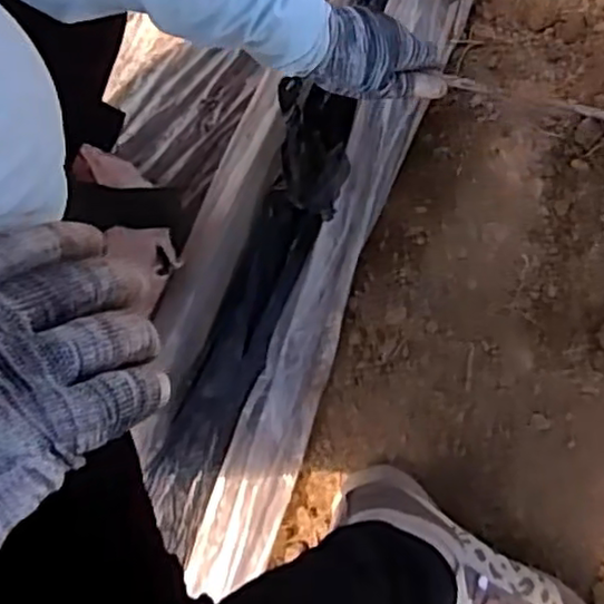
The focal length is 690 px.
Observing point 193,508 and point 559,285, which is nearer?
point 559,285

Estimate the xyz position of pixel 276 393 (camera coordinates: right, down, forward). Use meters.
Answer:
(-0.015, 0.078, 0.684)

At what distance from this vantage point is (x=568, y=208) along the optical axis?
57.3 centimetres

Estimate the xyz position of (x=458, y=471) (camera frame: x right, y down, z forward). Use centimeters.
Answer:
(13.8, 14.2, 61.9)

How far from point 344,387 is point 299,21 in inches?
13.32

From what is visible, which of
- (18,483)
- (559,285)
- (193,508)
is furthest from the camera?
(193,508)

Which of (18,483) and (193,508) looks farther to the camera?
(193,508)

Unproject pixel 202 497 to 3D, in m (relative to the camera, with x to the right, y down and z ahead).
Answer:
(-0.076, 0.162, 0.689)

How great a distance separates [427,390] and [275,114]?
298mm

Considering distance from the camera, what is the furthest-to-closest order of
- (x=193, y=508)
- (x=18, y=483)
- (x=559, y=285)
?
(x=193, y=508) > (x=559, y=285) > (x=18, y=483)

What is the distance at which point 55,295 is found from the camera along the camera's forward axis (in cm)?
25.5

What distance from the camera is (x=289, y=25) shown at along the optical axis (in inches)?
19.04

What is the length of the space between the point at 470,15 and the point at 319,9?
8.97 inches

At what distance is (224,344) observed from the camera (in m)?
0.68

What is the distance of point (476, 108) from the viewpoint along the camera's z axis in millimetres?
624

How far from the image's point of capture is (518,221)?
1.978 ft

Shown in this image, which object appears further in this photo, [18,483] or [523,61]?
[523,61]

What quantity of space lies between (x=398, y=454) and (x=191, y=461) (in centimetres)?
18.0

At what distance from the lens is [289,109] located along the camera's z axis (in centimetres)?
65.8

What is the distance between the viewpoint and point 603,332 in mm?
576

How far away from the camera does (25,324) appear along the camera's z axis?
245mm

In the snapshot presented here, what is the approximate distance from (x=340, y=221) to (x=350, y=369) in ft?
0.45

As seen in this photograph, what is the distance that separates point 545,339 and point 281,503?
0.28 meters
